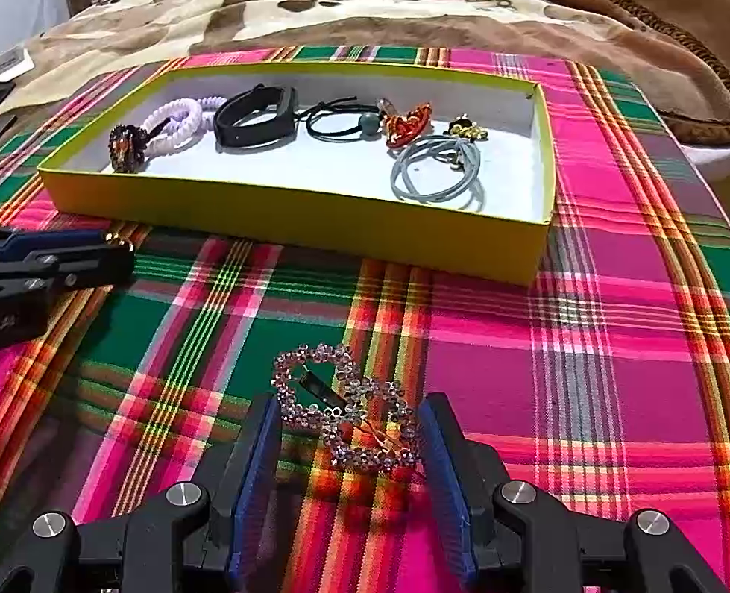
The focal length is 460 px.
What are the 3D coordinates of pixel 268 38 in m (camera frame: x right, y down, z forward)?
(-0.148, -0.404, 0.626)

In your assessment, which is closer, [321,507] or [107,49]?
[321,507]

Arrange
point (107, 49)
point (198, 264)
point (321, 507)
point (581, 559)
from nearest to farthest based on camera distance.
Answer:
point (581, 559) → point (321, 507) → point (198, 264) → point (107, 49)

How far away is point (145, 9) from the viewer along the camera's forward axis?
0.859 meters

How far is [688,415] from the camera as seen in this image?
136 millimetres

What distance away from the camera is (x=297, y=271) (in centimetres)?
19.3

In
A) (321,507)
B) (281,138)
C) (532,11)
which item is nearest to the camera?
(321,507)

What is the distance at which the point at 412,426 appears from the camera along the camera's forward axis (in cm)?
12.5

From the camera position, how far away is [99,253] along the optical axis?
0.568 feet

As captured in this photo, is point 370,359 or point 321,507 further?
point 370,359

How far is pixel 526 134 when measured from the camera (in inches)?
10.44

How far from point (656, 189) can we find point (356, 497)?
0.779 ft

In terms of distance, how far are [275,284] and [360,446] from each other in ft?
0.300

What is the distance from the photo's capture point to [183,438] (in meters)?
0.143

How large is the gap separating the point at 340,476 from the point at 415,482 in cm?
2.3

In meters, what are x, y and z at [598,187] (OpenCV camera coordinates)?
(0.132, -0.061, 0.230)

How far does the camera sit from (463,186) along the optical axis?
0.224 m

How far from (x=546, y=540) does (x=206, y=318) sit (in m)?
0.151

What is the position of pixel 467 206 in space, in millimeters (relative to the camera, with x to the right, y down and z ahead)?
(50, -44, 217)

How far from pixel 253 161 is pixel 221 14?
69.7 cm

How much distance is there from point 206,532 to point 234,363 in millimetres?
96

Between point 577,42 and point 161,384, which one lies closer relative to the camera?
point 161,384

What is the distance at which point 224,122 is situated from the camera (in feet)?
0.908
